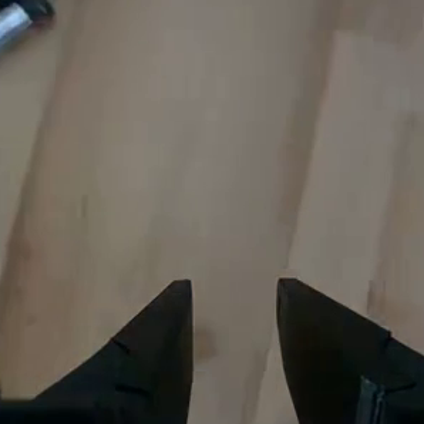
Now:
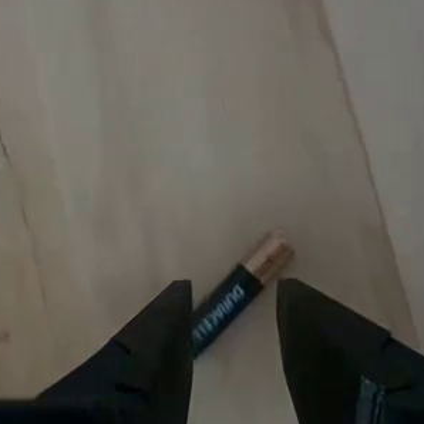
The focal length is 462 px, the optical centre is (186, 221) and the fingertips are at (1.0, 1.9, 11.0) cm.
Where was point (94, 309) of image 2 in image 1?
[93, 329]
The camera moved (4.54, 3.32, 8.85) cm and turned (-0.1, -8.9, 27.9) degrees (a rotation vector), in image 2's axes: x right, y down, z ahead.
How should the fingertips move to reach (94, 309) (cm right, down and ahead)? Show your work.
In image 1: (93, 329)
Lens distortion: small
With the camera's turn undone = (93, 329) rotated by (0.1, 8.9, -27.9) degrees = (223, 341)
Parallax in x = 223 − 94 = 129 px
Pixels from centre = 223 − 186 = 37 px
Depth = (focal length × move right − pixels from centre × move ahead) / parallax = (462 × 4.54 − 37 × 8.85) / 129 = (2097.48 − 327.45) / 129 = 1770.03 / 129 = 13.7 cm
Right of the camera = (x − centre x) × depth / focal length = (94 − 186) × 13.7 / 462 = -2.7 cm
Down from the camera = (y − centre y) × depth / focal length = (309 − 221) × 13.7 / 462 = 2.6 cm
Offset = (right, down, depth) − fingertips = (-2.7, 2.6, 13.7) − (1.0, 1.9, 11.0) = (-3.7, 0.7, 2.7) cm
If I closed now, would that point be between the fingertips? no
